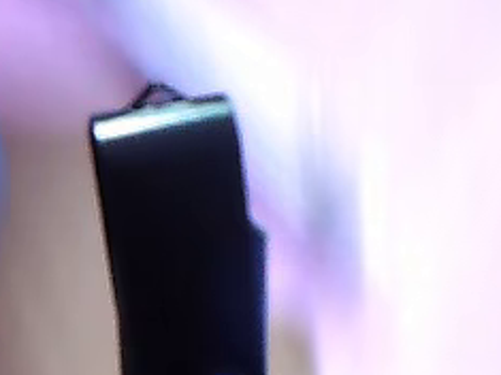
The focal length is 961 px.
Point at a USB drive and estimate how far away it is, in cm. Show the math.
Pixel: (182, 344)
Endpoints: (120, 348), (266, 333)
Apparent span = sqrt((266 - 120)**2 + (348 - 333)**2) = 147 px
Physical span ~ 1.8 cm
Depth = focal length * physical span / apparent span = 961 * 1.8 / 147 = 11.8 cm
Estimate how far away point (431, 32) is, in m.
0.23
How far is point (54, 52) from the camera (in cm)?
22.8
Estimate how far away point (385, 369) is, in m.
0.22
